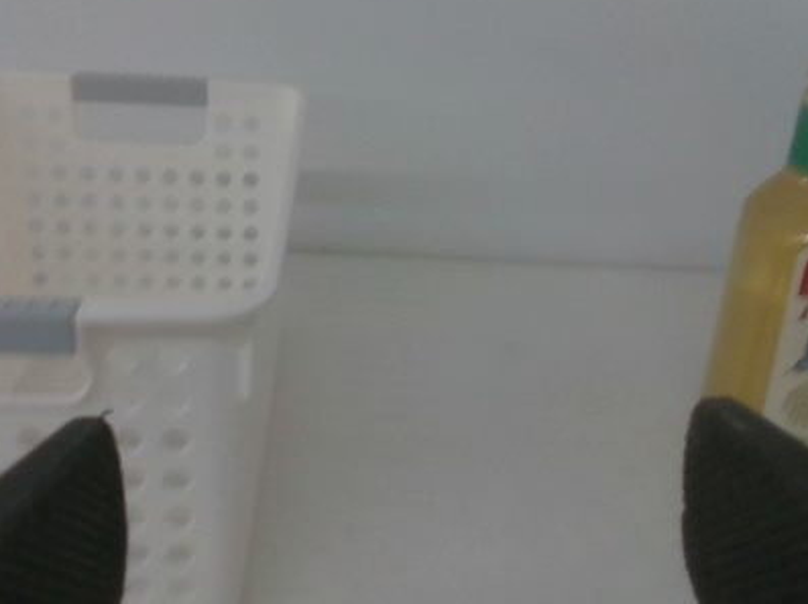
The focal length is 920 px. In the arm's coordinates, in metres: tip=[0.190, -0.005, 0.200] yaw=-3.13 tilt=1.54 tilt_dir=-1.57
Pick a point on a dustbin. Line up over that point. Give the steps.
Dustbin: pixel (174, 218)
Spot straight below the gripper: below the image
Gap right in the image ≈ -0.110 m
Gap up in the image ≈ 0.407 m
Image right, in the arm's axes = (cos(yaw), sin(yaw)) = (cos(-3.13), sin(-3.13)) = (-1.000, -0.012)
Image up, in the arm's axes = (-sin(yaw), cos(yaw)) = (0.012, -1.000)
Move = gap right · image right + gap up · image up = -0.110 · (-1.000, -0.012) + 0.407 · (0.012, -1.000) = (0.115, -0.406) m
Goal = tip + move = (0.190, -0.005) + (0.115, -0.406) = (0.305, -0.411) m
Distance to move = √(0.115² + (-0.406)²) = 0.422 m
Lined up already (within 0.02 m)? 0.422 ≥ 0.02, so no
